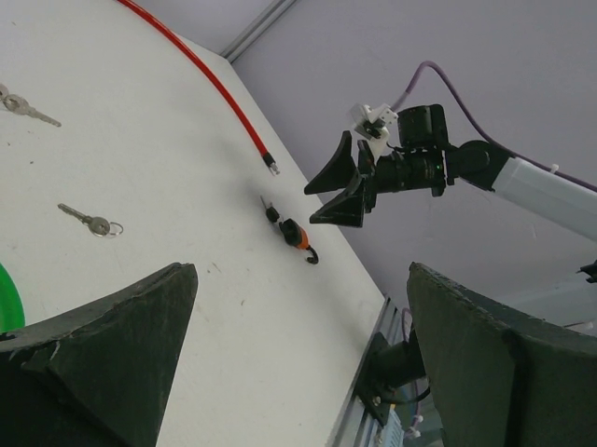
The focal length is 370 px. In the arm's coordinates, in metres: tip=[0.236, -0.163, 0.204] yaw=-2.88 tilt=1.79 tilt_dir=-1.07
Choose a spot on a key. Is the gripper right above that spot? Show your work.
Key: pixel (15, 102)
Going straight down, the gripper lands at: (65, 433)
Error right in the image ≈ -0.183 m
Error up in the image ≈ 0.206 m
Image right, in the arm's axes = (cos(yaw), sin(yaw)) = (cos(-2.88), sin(-2.88)) = (-0.966, -0.259)
Image up, in the arm's axes = (-sin(yaw), cos(yaw)) = (0.259, -0.966)
Move = error right × image right + error up × image up = -0.183 × (-0.966, -0.259) + 0.206 × (0.259, -0.966) = (0.230, -0.152) m
New position = tip + move = (0.236, -0.163) + (0.230, -0.152) = (0.466, -0.315) m
Distance to move = √(0.230² + (-0.152)²) = 0.276 m
Lined up (within 0.02 m)? 0.276 ≥ 0.02, so no
